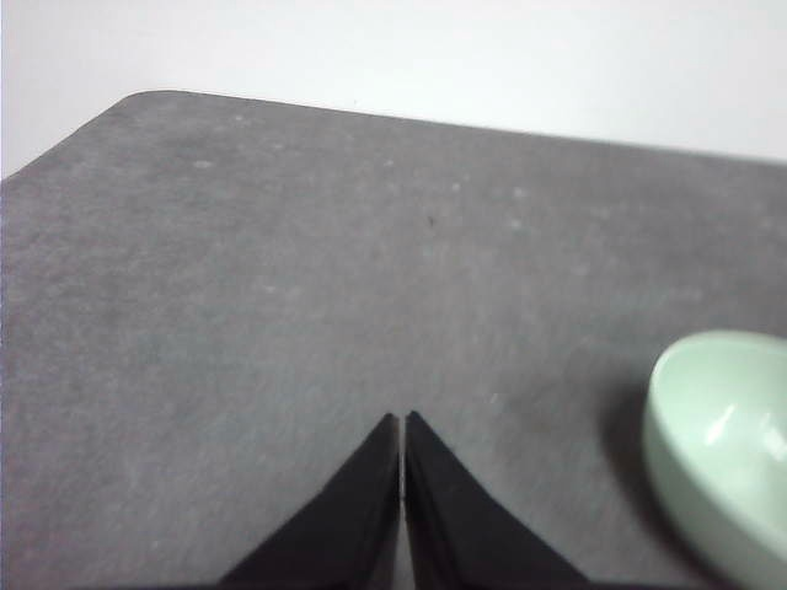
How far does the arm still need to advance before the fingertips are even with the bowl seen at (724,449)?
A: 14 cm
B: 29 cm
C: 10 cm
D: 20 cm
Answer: A: 14 cm
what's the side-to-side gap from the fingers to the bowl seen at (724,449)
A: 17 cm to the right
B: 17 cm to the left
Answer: A: 17 cm to the right
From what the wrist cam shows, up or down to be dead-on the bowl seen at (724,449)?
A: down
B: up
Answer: A: down
